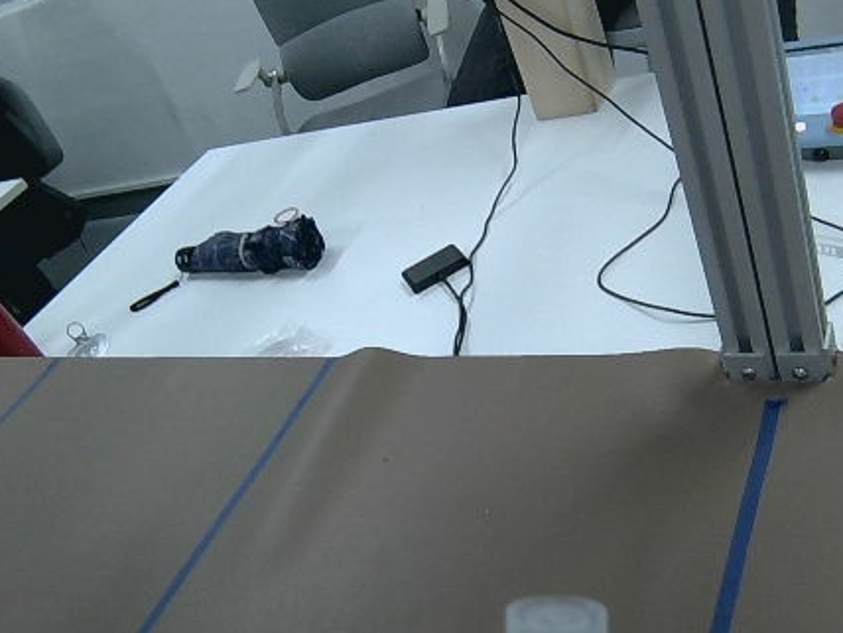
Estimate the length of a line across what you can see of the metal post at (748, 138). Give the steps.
Real size ≈ 6.2 cm
Edge pixels: (675, 153), (791, 130)
Size in pixels = √((791 − 675)² + (153 − 130)²) = 118 px
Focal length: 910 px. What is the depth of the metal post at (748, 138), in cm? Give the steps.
Distance = focal length × real size ÷ size in pixels = 910 × 6.2 ÷ 118 = 47.8 cm
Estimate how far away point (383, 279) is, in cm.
111.6
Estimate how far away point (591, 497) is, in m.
0.589
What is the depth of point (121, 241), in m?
1.525
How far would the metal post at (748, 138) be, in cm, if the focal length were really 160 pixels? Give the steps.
Distance = focal length × real size ÷ size in pixels = 160 × 6.2 ÷ 118 = 8.4 cm
